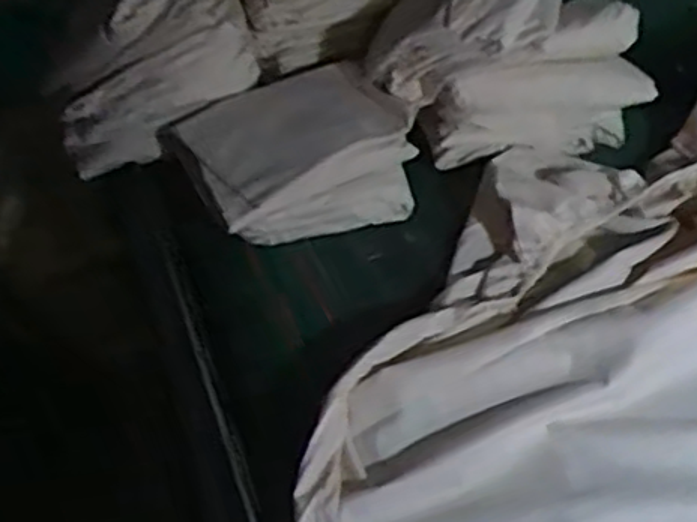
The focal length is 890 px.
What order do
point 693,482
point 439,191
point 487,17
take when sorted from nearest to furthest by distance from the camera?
point 693,482 < point 487,17 < point 439,191

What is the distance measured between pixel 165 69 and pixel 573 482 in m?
0.66

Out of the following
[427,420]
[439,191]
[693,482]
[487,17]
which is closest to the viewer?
[693,482]

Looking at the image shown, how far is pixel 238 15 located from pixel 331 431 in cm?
54.2

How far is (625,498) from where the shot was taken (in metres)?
0.71

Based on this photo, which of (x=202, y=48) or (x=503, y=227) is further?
(x=202, y=48)

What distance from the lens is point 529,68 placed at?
36.92 inches

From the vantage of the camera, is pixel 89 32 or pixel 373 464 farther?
pixel 89 32

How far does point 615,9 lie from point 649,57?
178mm

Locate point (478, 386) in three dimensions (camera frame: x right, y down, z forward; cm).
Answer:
(11.4, 11.0, 77.6)

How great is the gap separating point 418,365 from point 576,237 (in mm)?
224

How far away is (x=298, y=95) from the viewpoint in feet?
3.43

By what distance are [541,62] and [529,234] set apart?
0.637 ft

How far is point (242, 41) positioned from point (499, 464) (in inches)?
23.39

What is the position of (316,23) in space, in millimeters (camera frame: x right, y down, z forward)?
(-39, -288, 1082)

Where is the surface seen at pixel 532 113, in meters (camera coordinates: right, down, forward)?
(0.201, -0.162, 0.965)

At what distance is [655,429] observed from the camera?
73.9 cm

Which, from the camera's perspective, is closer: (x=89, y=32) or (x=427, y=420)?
(x=427, y=420)

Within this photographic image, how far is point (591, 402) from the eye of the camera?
0.75 metres

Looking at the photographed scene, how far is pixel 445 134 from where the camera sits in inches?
39.73

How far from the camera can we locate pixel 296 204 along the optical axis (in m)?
0.95

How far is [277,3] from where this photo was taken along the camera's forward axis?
1057 millimetres

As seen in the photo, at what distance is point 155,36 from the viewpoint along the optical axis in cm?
103.4
